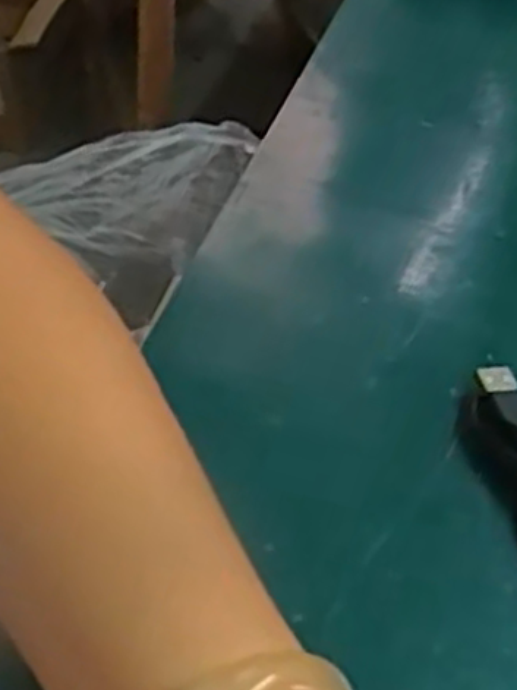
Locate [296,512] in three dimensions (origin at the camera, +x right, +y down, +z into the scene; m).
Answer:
(0.013, 0.056, 0.338)

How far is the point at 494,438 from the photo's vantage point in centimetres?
33.9

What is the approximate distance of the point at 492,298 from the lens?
0.386 meters

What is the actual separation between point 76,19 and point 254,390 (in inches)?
46.34

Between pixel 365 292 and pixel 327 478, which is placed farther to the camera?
pixel 365 292

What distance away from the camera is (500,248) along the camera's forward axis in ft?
1.328

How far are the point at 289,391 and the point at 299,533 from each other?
2.28 inches

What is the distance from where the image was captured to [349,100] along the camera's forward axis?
1.563ft

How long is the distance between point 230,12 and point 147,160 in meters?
0.972

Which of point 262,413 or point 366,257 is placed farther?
point 366,257

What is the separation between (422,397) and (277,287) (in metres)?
0.075

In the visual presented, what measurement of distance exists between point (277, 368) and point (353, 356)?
2.9cm

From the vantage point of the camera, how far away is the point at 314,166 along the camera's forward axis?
43.1cm

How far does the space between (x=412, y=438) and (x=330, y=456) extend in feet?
0.095

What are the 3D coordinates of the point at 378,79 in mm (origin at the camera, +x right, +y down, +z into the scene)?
(59, -132, 492)

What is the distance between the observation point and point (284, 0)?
4.826 ft

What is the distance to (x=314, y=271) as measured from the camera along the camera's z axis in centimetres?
39.9

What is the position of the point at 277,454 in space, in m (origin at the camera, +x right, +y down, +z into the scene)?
(0.006, 0.039, 0.353)

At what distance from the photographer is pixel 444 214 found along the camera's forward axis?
1.350 ft

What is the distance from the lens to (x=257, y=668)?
0.214 m
